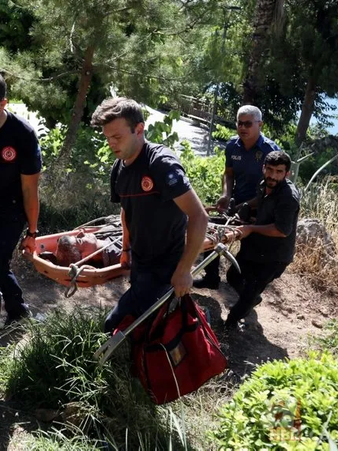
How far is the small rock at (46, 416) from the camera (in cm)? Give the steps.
Edges: (35, 413), (58, 414)
True span ≈ 13.1 cm
Span in pixels = sqrt((58 - 35)^2 + (414 - 413)^2) = 23 px
Focal length ≈ 590 px
Distance = focal length * true span / span in pixels = 590 * 13.1 / 23 = 336.0 cm
